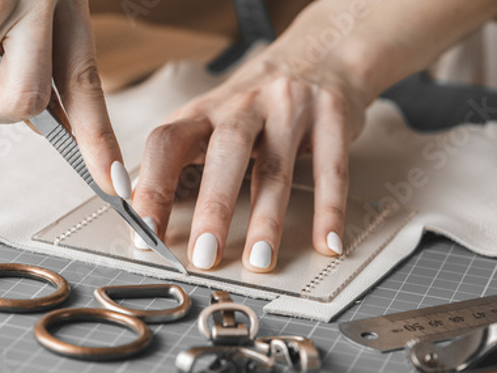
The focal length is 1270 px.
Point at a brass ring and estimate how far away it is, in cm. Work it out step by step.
Position in the image: (93, 317)
Endpoints: (34, 330), (151, 338)
Size in the image = √((151 − 34)² + (338 − 330)²) = 117 px
True size ≈ 3.5 cm
Depth = focal length × true size ÷ size in the image = 1270 × 3.5 ÷ 117 = 38.0 cm
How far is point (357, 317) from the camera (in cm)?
41.0
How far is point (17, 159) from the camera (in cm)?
52.2
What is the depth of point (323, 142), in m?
0.493
